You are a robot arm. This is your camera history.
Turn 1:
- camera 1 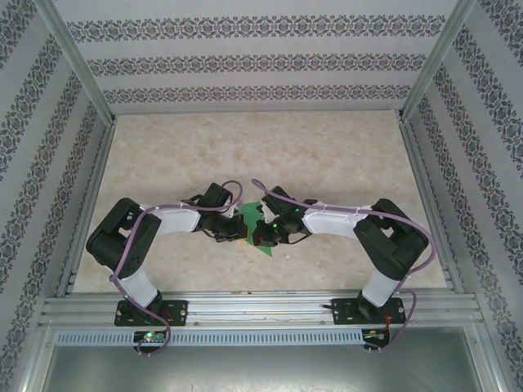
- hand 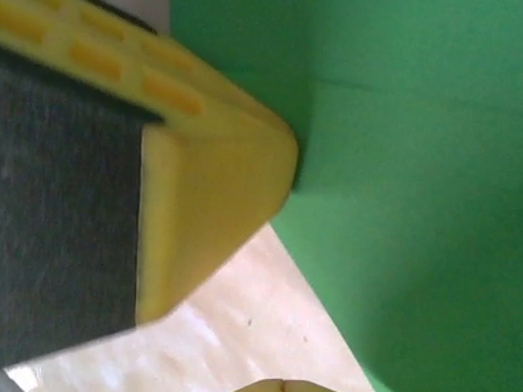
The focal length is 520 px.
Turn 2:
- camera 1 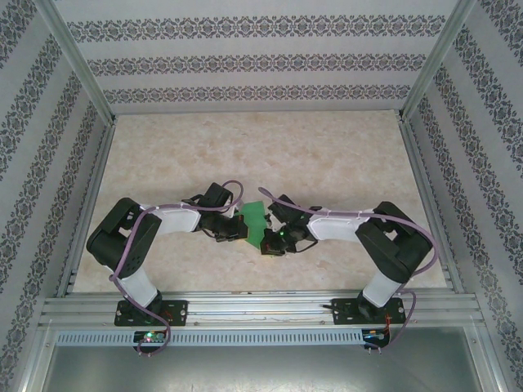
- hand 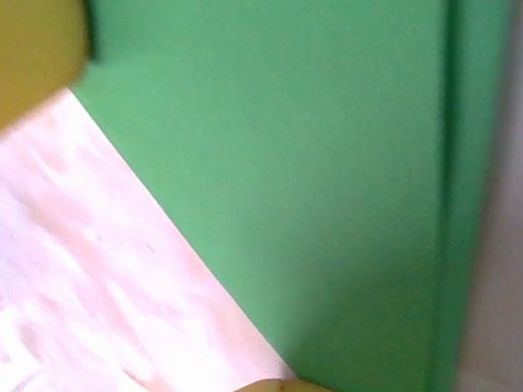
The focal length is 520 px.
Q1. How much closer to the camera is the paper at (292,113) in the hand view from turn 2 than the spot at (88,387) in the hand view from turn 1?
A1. 12.9 centimeters.

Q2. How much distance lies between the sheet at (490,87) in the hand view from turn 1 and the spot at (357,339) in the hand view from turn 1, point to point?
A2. About 5.7 centimeters.

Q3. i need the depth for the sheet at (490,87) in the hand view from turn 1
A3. About 7.6 centimeters.

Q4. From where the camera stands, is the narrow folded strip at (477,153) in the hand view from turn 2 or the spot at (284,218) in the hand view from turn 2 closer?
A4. The narrow folded strip at (477,153) in the hand view from turn 2.

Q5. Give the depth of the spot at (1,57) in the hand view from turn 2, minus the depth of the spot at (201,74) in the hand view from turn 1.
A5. -2.6 centimeters.

